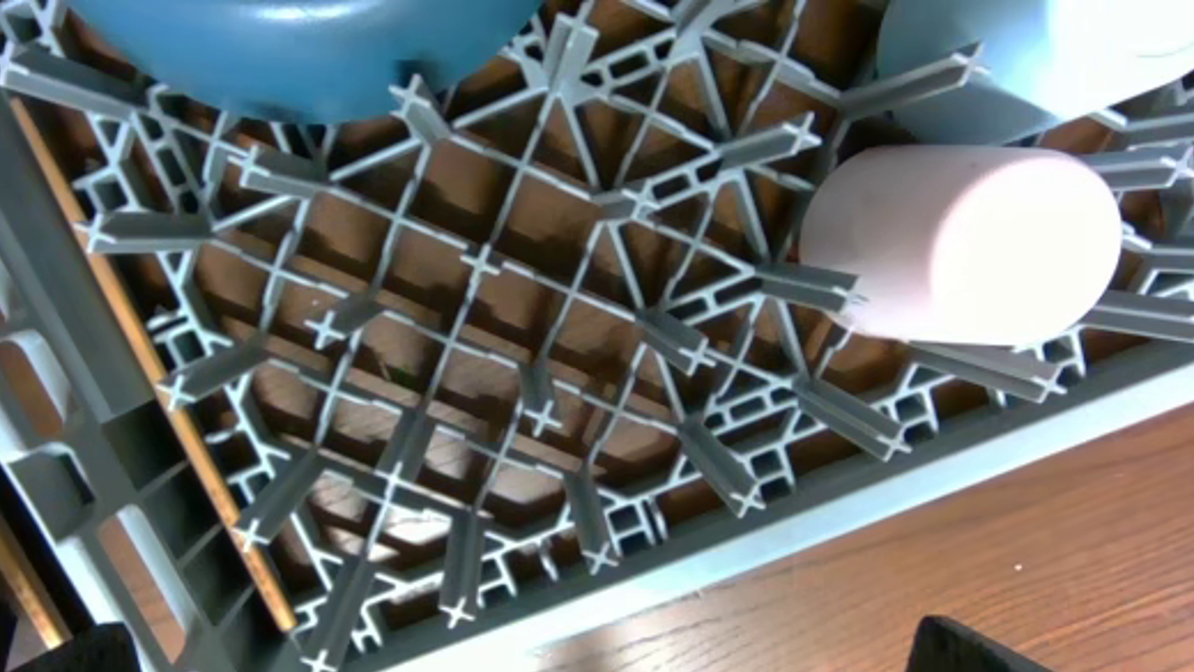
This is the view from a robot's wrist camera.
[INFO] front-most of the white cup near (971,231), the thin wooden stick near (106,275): the white cup
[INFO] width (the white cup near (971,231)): 6 centimeters
